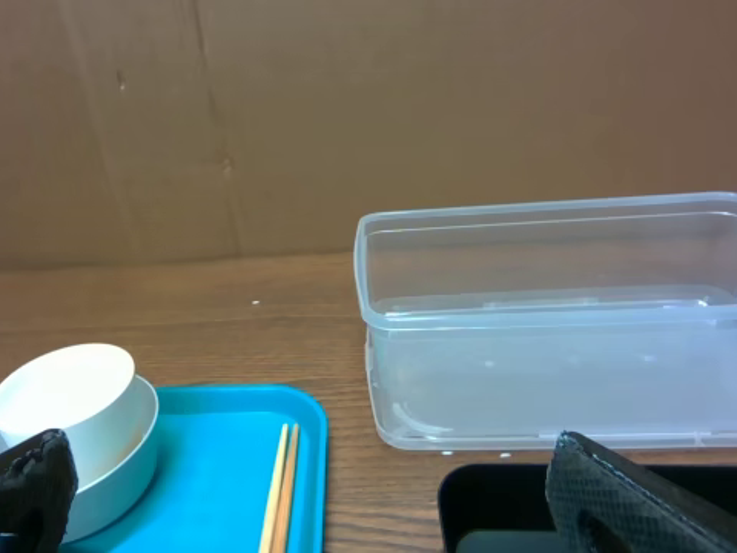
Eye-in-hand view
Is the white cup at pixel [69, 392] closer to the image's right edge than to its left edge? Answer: no
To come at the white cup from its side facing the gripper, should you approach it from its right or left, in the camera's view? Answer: right
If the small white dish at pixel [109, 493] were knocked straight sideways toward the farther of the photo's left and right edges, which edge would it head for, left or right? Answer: right
